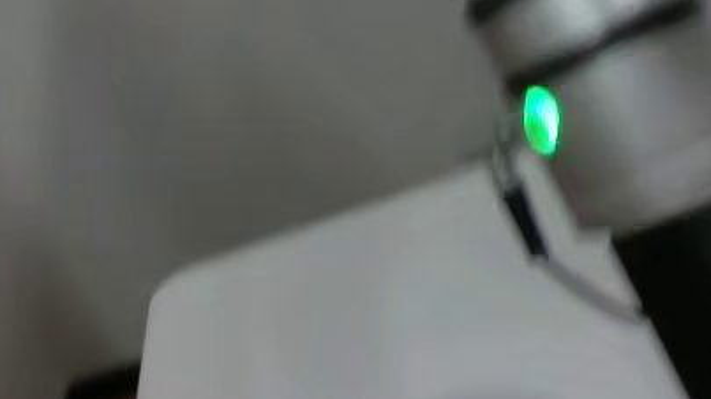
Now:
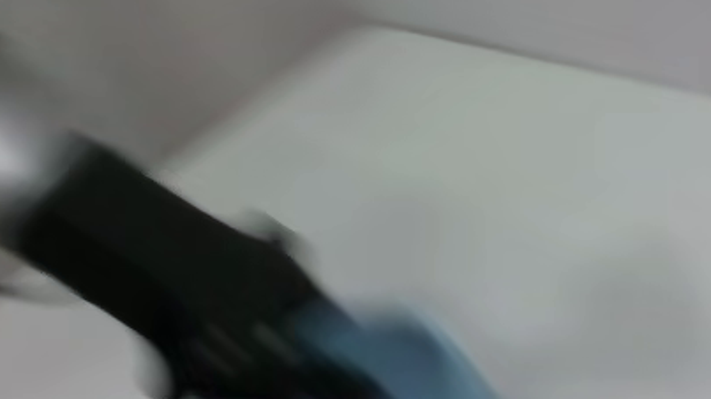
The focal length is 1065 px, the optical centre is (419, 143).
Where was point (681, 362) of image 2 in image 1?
out of view
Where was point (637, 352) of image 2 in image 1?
out of view
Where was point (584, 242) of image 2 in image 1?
out of view
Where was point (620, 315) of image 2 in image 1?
out of view
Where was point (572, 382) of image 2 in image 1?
out of view
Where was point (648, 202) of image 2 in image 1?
out of view
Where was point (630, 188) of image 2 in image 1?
out of view
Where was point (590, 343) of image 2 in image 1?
out of view
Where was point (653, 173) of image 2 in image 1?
out of view
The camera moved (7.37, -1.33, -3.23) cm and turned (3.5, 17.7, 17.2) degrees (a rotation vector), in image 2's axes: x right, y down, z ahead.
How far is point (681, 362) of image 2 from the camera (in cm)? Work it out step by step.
Match in image 1: out of view, so can't triangulate
Depth by eye ≈ 46.0 cm
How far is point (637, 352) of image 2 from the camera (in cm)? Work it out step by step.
Match in image 1: out of view, so can't triangulate
Depth by eye ≈ 47.6 cm
